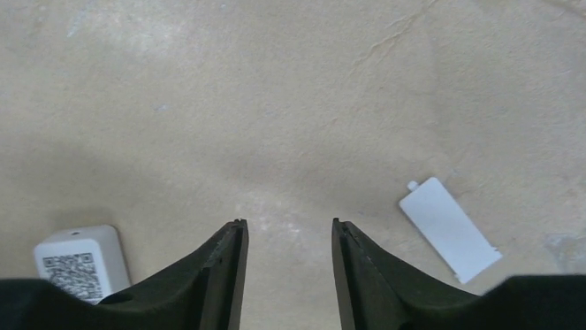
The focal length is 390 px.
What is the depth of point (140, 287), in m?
0.079
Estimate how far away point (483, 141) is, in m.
0.196
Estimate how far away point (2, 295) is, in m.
0.032
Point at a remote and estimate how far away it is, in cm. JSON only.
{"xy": [81, 262], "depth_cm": 19.0}
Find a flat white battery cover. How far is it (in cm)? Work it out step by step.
Position in the image: (449, 229)
Opposite edges: (428, 242), (464, 212)
Span in the image = sqrt((464 - 428)^2 + (242 - 212)^2) = 47 px
Physical span ≈ 2.5 cm
Depth = focal length * physical span / span in the image = 390 * 2.5 / 47 = 20.7 cm
